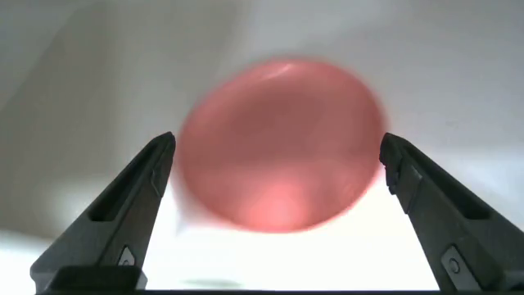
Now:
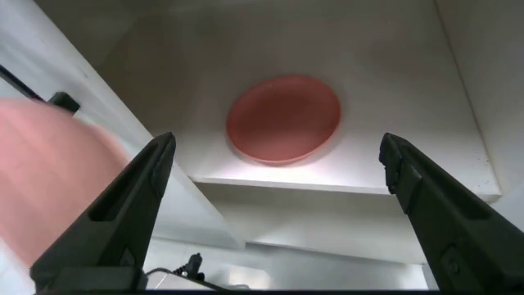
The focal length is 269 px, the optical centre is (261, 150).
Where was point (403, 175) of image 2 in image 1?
on the gripper
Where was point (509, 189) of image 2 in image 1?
out of view
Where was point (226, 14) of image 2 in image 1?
out of view
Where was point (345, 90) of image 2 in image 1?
[388, 76]
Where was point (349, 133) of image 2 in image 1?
hidden
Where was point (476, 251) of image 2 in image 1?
on the gripper
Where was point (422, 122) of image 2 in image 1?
out of view
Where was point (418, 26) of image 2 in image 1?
out of view
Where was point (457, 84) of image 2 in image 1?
out of view
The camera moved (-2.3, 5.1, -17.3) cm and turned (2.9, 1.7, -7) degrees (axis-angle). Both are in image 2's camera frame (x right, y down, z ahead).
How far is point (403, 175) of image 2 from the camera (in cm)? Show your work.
Same point in image 1: it moves with the camera, so can't triangulate
Depth by eye ≈ 10.6 cm
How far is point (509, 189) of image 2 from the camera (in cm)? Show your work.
Same point in image 1: out of view, so can't triangulate
Depth by eye ≈ 25.3 cm
